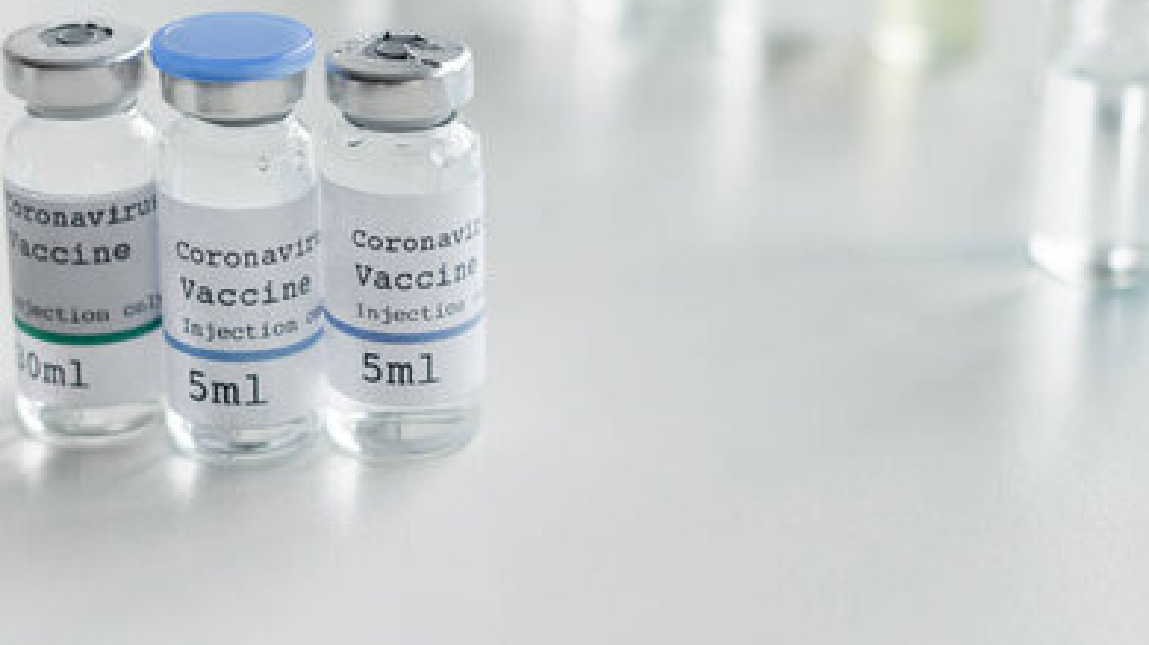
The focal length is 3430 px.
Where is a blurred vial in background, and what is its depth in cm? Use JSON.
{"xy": [1112, 95], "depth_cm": 54.1}
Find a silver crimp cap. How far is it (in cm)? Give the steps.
Pixel: (399, 80)
Opposite edges: (325, 80), (475, 78)
Span in the image = √((475 − 325)² + (80 − 78)²) = 150 px
True span ≈ 2.0 cm
Distance from the camera = focal length × true span ÷ span in the image = 3430 × 2.0 ÷ 150 = 45.7 cm
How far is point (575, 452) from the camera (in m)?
0.484
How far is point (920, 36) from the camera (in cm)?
63.5
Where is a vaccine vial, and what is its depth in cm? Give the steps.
Pixel: (237, 237)
Opposite edges: (231, 13), (243, 455)
Span in the image = √((243 − 231)² + (455 − 13)²) = 442 px
True span ≈ 6.0 cm
Distance from the camera = focal length × true span ÷ span in the image = 3430 × 6.0 ÷ 442 = 46.6 cm
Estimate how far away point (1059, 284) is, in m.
0.541
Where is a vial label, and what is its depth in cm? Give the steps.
Pixel: (243, 310)
Opposite edges: (240, 210), (246, 425)
Span in the image = √((246 − 240)² + (425 − 210)²) = 215 px
True span ≈ 2.9 cm
Distance from the camera = focal length × true span ÷ span in the image = 3430 × 2.9 ÷ 215 = 46.3 cm
